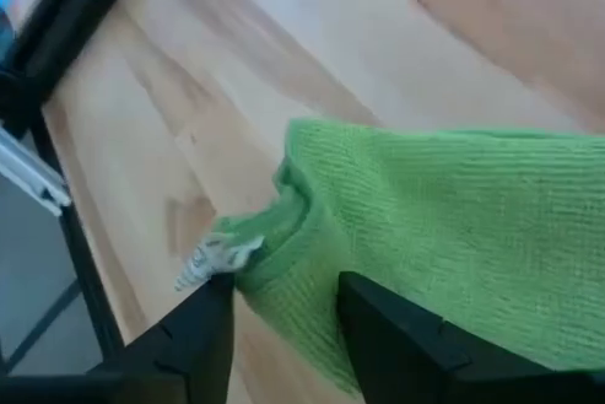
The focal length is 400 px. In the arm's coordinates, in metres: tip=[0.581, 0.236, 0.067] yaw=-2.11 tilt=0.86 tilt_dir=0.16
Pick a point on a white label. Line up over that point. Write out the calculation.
White label: pixel (225, 253)
Where the gripper would land: (298, 289)
Gap right in the picture ≈ -0.011 m
Gap up in the picture ≈ 0.009 m
Picture right, in the arm's axes = (cos(yaw), sin(yaw)) = (cos(-2.11), sin(-2.11)) = (-0.513, -0.858)
Picture up, in the arm's axes = (-sin(yaw), cos(yaw)) = (0.858, -0.513)
Move = gap right * picture right + gap up * picture up = -0.011 * (-0.513, -0.858) + 0.009 * (0.858, -0.513) = (0.013, 0.005) m
New position = tip + move = (0.581, 0.236) + (0.013, 0.005) = (0.594, 0.241) m
Length of the move = sqrt(0.013^2 + 0.005^2) = 0.014 m
Lined up to begin with (within 0.02 m)? 0.014 < 0.02, so yes
